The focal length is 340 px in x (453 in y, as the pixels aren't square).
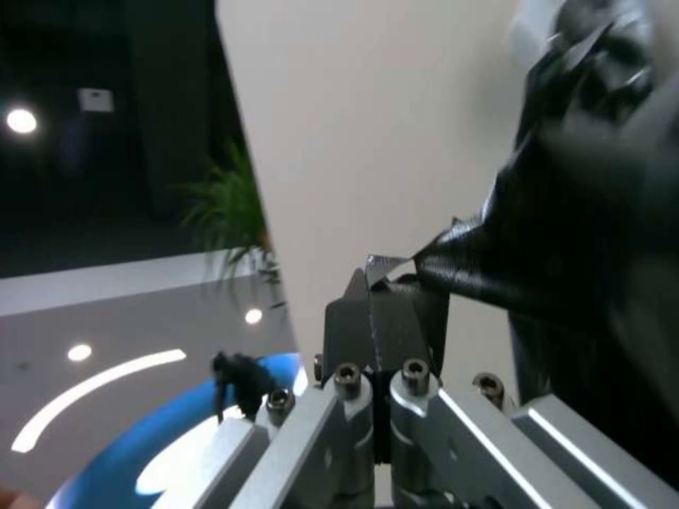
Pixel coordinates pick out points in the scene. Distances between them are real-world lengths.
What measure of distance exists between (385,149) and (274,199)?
0.40m

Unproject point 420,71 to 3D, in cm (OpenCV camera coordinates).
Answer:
(6.7, -11.5, 28.1)

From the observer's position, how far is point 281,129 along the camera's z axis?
60.0 centimetres

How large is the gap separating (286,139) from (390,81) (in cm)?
30.3

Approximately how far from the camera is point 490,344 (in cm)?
24.2

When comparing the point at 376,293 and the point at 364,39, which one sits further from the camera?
the point at 364,39

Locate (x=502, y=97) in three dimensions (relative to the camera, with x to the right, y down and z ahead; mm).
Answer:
(103, -76, 215)

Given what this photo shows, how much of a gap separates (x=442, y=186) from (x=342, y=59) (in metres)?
0.20

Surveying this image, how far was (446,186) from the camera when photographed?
0.27 meters

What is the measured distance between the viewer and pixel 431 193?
0.28 m

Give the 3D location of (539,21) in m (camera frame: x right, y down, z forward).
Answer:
(0.109, -0.096, 0.184)

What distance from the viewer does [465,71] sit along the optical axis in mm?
240

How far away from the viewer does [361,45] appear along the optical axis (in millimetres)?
357

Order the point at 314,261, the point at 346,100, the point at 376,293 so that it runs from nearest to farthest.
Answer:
the point at 376,293 < the point at 346,100 < the point at 314,261

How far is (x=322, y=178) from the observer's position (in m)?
0.48

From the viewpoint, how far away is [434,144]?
27.3cm

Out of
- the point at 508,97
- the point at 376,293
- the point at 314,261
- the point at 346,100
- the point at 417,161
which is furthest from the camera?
the point at 314,261

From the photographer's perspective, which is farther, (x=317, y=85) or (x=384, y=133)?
(x=317, y=85)

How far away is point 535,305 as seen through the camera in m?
0.12

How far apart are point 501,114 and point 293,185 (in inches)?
15.97

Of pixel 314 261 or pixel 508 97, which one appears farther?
pixel 314 261

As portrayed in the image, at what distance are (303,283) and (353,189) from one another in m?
0.22

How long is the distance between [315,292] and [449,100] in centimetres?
33.1
